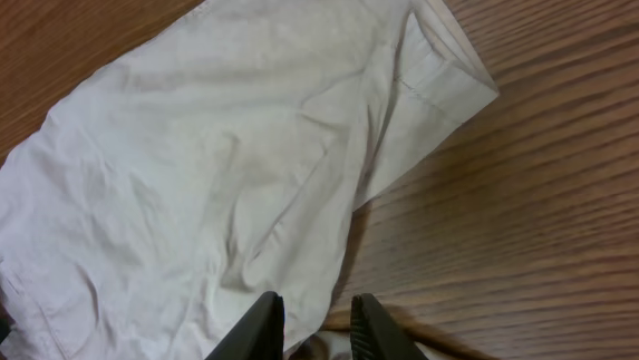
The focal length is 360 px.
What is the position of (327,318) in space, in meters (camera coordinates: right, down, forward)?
(0.006, 0.107, 0.280)

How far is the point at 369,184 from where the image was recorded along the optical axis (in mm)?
253

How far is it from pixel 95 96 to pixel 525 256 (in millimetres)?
345

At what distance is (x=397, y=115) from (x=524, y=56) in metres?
0.080

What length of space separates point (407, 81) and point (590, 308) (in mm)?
184

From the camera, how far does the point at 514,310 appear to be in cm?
24.1

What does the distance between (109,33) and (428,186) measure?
275mm

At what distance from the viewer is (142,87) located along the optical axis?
11.26 inches

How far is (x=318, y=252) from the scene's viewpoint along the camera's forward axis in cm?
27.2

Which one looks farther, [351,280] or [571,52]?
[351,280]

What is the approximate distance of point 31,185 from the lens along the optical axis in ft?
1.102

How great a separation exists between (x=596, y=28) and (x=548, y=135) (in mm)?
62

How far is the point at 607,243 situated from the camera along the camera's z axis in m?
0.219

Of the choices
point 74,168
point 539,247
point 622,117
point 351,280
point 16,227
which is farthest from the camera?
point 16,227

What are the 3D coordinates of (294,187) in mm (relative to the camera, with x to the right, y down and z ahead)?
(-18, 6, 268)

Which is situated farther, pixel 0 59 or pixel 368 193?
pixel 0 59

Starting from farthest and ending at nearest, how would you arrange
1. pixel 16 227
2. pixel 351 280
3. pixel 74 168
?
pixel 16 227
pixel 74 168
pixel 351 280

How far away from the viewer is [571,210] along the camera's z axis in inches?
8.71

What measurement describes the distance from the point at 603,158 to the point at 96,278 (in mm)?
410

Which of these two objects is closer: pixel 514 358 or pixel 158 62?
pixel 514 358

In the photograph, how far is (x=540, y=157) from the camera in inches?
8.69

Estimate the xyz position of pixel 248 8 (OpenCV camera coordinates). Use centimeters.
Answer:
(-5.0, -12.1, 25.3)

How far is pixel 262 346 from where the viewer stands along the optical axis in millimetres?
71
